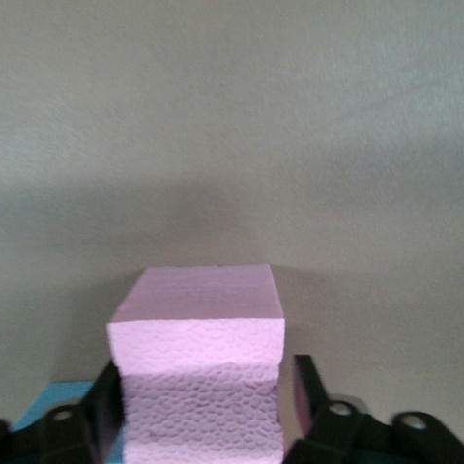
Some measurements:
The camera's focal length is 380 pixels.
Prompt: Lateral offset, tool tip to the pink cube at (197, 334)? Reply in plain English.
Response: From here, 0.2 cm to the left.

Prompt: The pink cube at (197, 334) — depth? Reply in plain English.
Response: 12.4 cm or so.

